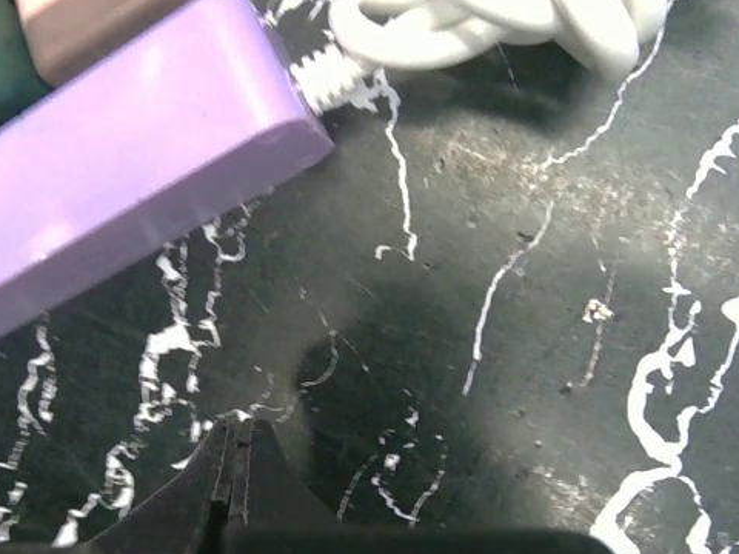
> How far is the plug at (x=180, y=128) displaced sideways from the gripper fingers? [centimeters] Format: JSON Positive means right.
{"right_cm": -1.1}
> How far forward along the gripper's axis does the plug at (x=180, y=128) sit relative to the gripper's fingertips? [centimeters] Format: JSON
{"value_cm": 4.3}
